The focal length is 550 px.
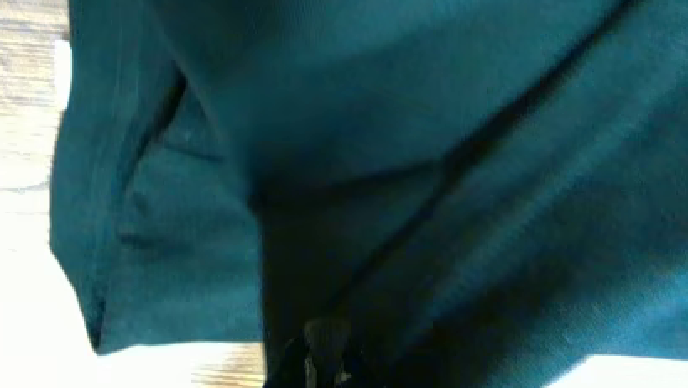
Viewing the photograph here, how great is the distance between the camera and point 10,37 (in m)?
0.19

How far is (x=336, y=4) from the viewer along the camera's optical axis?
169mm

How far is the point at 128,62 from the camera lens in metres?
0.19

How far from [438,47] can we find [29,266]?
20.6 cm

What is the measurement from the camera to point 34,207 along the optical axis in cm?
23.0

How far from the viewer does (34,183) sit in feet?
0.73

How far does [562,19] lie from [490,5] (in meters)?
0.03

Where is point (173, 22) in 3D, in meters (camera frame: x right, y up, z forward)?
(-0.057, 0.057, 0.177)

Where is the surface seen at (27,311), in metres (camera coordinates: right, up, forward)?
(-0.155, -0.058, 0.263)

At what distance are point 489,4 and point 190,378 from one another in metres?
0.24

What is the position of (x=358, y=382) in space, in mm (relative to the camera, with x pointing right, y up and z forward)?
(2, -26, 77)

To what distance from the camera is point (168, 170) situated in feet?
0.68

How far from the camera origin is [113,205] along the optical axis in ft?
0.71

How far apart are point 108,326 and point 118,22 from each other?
0.453ft

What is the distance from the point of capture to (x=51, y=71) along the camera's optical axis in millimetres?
196

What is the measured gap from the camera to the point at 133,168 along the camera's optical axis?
20.9 centimetres

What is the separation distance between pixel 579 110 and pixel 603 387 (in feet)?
0.60
